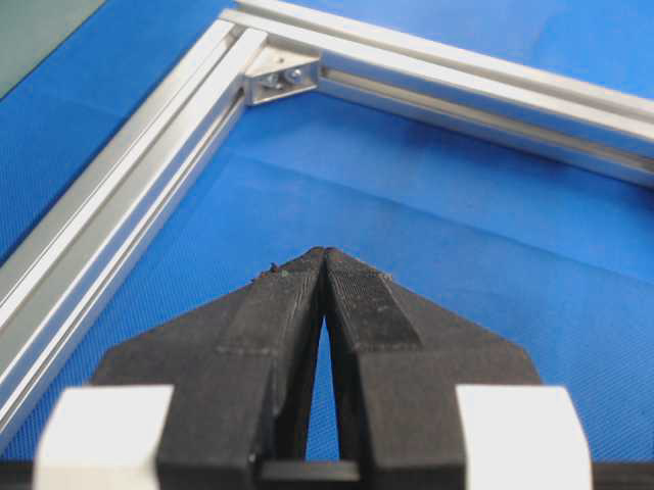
Q1. If I'm looking through this camera, how far away is the spot at pixel (200, 362)? Reply in plain English.
A1. The spot at pixel (200, 362) sits about 7.6 cm away.

Q2. Which of these is closer to the viewer: the spot at pixel (650, 422) or the corner bracket at pixel (281, 77)? Reply in plain English.
A2. The spot at pixel (650, 422).

Q3. Which is at a greater distance from the camera, the spot at pixel (549, 463) or the spot at pixel (424, 177)? Reply in plain English.
A3. The spot at pixel (424, 177) is more distant.

Q4. how far apart the spot at pixel (120, 369) and the corner bracket at pixel (281, 77)
Reply in plain English.
A4. Around 25.0 cm.

Q5. Estimate the distance from the camera to the spot at pixel (454, 145). Reply in plain English.
A5. It's about 30.8 cm away.

Q6. hey which is further back, the spot at pixel (120, 369) or the spot at pixel (635, 197)
Reply in plain English.
A6. Farther: the spot at pixel (635, 197)

